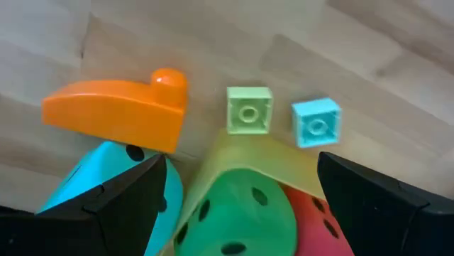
<question>If the wrist rolled 180 degrees so the camera is upside down, would the orange block seen at (x=126, y=112) show up to the left or right of the small pale green block seen at (x=250, y=99)? Return JSON.</question>
<answer>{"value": "right"}</answer>
<question>Suppose the picture is reflected across a vertical line. Would the light blue block seen at (x=316, y=113) then sit to the right or left of the orange block seen at (x=126, y=112)? Return JSON.</question>
<answer>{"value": "left"}</answer>
<question>Measuring x from the photo's centre, increasing to the right, is the light blue block seen at (x=316, y=113)'s horizontal error negative or positive? Return JSON.</question>
<answer>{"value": "positive"}</answer>
